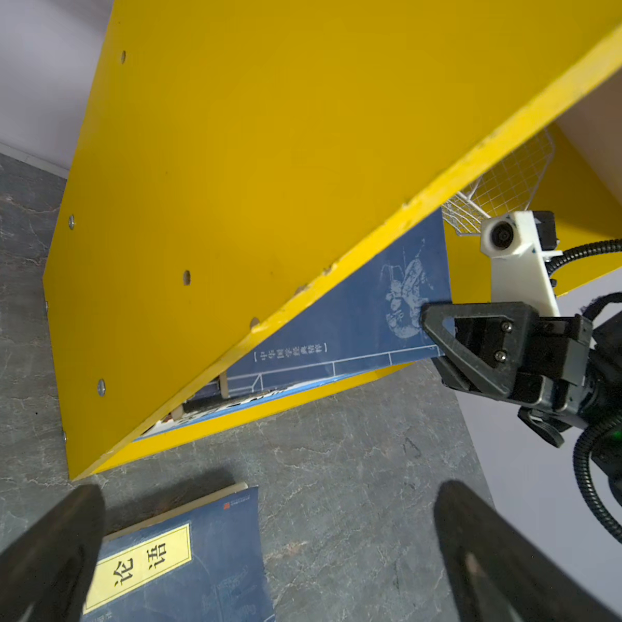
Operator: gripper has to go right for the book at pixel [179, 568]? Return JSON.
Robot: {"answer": false}
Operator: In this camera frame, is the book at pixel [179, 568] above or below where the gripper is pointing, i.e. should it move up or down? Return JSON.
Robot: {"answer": "down"}
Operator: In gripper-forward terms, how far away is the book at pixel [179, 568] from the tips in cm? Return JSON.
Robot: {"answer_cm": 12.1}
